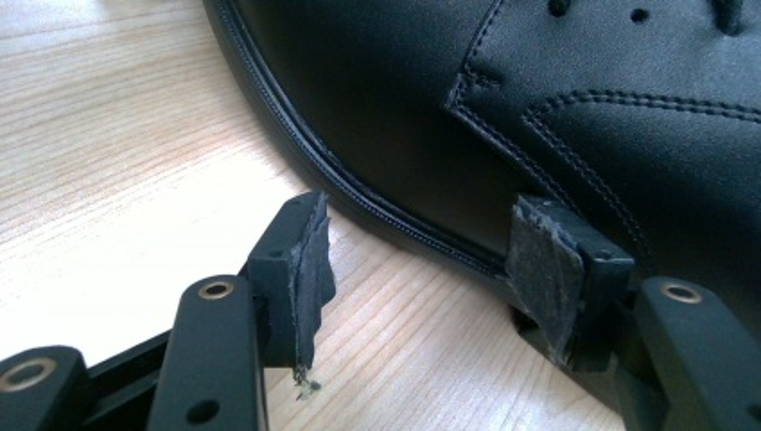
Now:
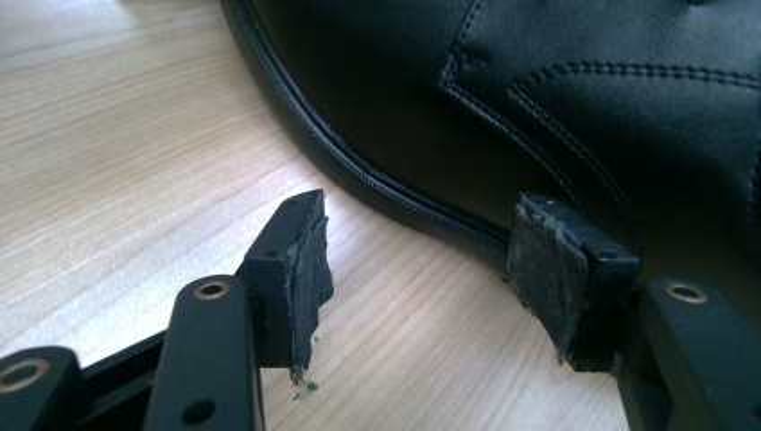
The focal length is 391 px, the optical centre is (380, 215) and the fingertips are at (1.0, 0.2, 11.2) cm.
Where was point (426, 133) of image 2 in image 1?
[428, 156]
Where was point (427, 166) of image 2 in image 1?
[426, 190]
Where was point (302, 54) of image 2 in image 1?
[293, 62]
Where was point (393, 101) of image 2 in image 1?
[393, 119]
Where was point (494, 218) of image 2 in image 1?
[495, 247]
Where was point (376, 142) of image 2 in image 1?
[371, 162]
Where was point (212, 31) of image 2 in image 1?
[192, 28]
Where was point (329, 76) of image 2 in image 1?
[322, 88]
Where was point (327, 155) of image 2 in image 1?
[317, 171]
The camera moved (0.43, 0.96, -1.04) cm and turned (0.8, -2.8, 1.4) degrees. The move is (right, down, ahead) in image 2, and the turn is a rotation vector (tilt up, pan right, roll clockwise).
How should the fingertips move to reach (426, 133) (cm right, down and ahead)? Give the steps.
Same point in image 1: (428, 156)
Lens distortion: small
Without the rotation = (428, 156) rotated by (-0.8, 2.8, -1.4) degrees = (446, 160)
Shift in y = 160 - 133 = 27 px
Pixels from centre = 160 - 215 = -55 px
Depth = (focal length * move down - pixels from centre * move ahead) / shift = (391 * 0.96 - (-55) * (-1.04)) / 27 = (375.36 - 57.2) / 27 = 318.16 / 27 = 11.8 cm
Right of the camera = (x - centre x) * depth / focal length = (426 - 380) * 11.8 / 391 = 1.4 cm
Down from the camera = (y - centre y) * depth / focal length = (133 - 215) * 11.8 / 391 = -2.5 cm
From the fingertips = (right, down, depth) - fingertips = (1.4, -2.5, 11.8) - (1.0, 0.2, 11.2) = (0.4, -2.7, 0.6) cm
Would closing now pinch that exact spot? no
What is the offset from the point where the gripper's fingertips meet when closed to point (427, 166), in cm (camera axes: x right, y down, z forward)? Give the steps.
Same point in image 1: (426, 190)
Lens distortion: small
Without the rotation = (426, 190) rotated by (-0.8, 2.8, -1.4) degrees = (445, 194)
Shift in y = 194 - 166 = 28 px
Pixels from centre = 194 - 215 = -21 px
Depth = (focal length * move down - pixels from centre * move ahead) / shift = (391 * 0.96 - (-21) * (-1.04)) / 28 = (375.36 - 21.84) / 28 = 353.52 / 28 = 12.6 cm
Right of the camera = (x - centre x) * depth / focal length = (427 - 380) * 12.6 / 391 = 1.5 cm
Down from the camera = (y - centre y) * depth / focal length = (166 - 215) * 12.6 / 391 = -1.6 cm
From the fingertips = (right, down, depth) - fingertips = (1.5, -1.6, 12.6) - (1.0, 0.2, 11.2) = (0.5, -1.8, 1.4) cm
Would closing now pinch that exact spot? no
